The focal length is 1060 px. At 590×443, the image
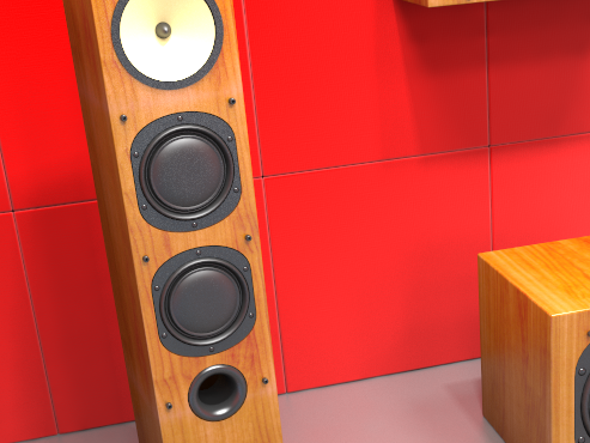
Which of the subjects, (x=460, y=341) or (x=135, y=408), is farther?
(x=460, y=341)

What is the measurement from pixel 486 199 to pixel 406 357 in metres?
0.40

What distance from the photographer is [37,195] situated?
2.14 meters

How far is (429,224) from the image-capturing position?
2323mm

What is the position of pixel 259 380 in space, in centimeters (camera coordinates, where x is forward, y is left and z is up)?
(175, 6, -26)

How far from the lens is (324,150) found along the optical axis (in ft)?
7.32

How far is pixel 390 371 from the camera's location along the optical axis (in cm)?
240

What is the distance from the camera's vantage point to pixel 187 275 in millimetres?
1659

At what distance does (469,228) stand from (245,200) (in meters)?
0.82

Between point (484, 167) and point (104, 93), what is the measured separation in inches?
40.1

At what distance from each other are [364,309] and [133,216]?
0.86m

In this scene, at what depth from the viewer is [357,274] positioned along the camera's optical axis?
2.32 m

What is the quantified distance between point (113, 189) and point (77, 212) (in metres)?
0.53

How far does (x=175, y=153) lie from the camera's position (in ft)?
5.25

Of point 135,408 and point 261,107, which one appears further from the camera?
point 261,107

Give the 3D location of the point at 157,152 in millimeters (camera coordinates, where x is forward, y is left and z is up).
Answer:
(1595, 202, 100)

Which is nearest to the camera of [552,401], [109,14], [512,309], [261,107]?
[109,14]

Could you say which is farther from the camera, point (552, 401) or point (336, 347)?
point (336, 347)

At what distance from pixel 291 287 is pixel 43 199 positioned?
1.78 feet

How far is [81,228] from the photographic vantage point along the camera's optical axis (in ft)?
7.13

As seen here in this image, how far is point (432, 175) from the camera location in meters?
2.29

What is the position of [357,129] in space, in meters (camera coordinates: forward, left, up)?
(2.23, -0.13, 0.19)

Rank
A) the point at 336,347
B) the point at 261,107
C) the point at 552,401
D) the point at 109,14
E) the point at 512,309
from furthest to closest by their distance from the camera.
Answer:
1. the point at 336,347
2. the point at 261,107
3. the point at 512,309
4. the point at 552,401
5. the point at 109,14
